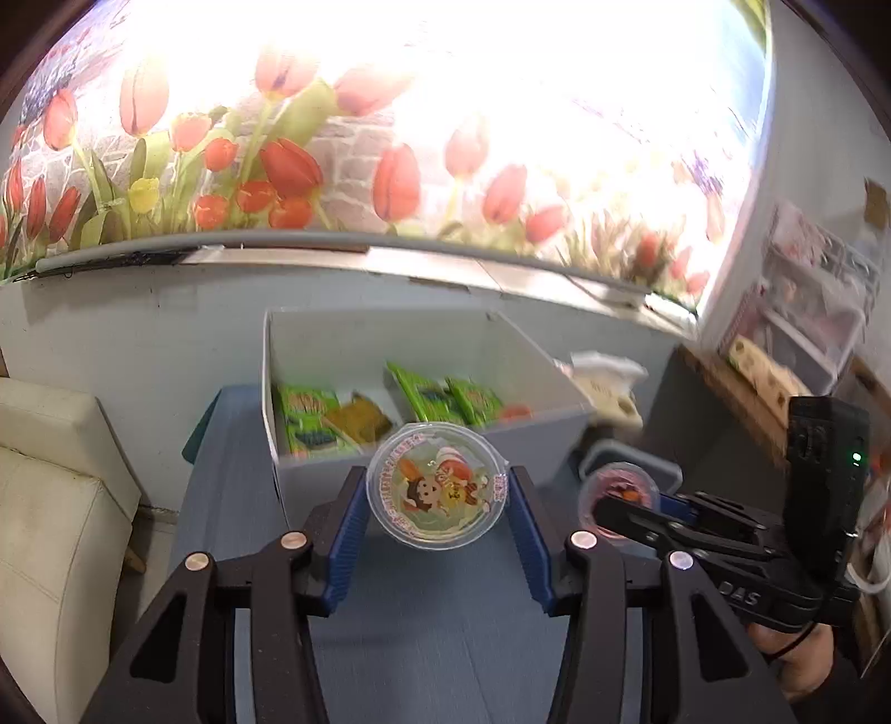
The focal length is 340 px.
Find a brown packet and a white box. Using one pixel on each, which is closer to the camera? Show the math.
Brown packet: pixel (360, 418), depth ≈ 35.0 cm
White box: pixel (371, 348), depth ≈ 40.0 cm
Comparison: 35.0 < 40.0
Closer: brown packet
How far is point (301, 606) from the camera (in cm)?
6.6
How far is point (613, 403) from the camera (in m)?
0.404
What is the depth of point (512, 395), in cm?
42.6
